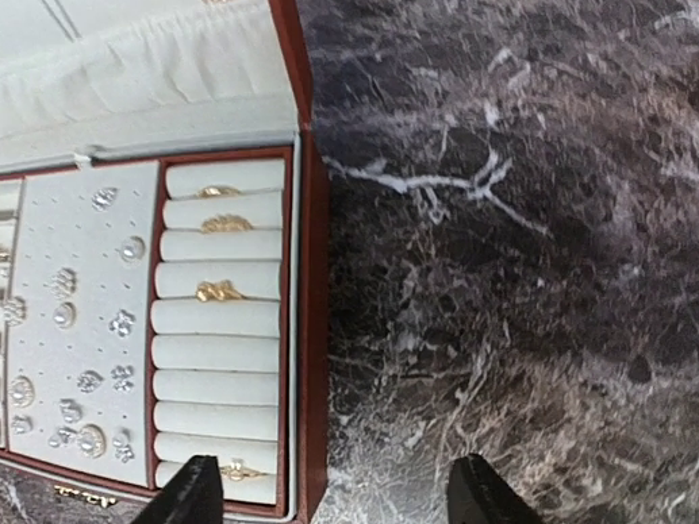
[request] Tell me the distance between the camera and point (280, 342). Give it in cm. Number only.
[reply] 17.9
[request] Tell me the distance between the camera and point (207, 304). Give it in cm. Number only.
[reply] 18.4
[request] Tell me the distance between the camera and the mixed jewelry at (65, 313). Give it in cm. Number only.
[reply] 18.8
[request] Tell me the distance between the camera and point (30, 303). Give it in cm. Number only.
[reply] 19.3
